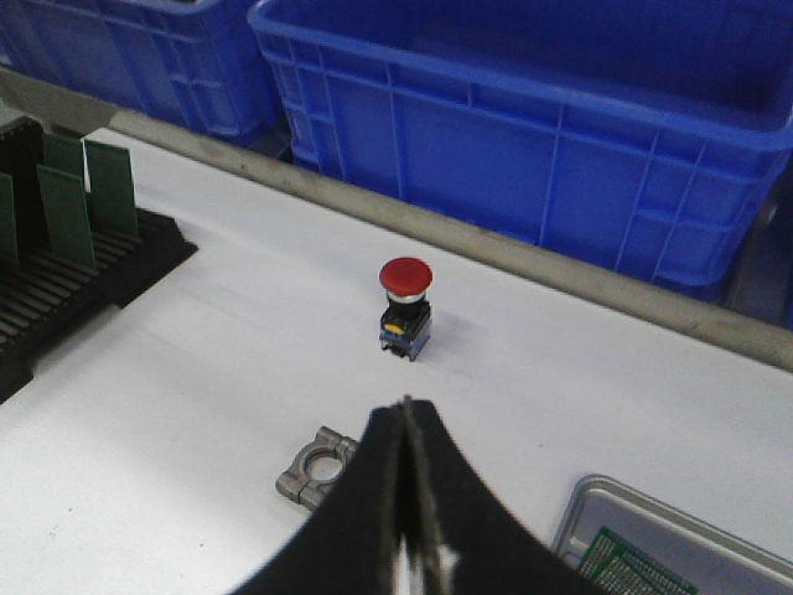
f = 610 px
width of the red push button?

Around 0.038 m

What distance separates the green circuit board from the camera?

Around 0.362 m

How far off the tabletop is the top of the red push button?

Around 0.078 m

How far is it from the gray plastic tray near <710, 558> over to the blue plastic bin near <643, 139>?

Around 0.262 m

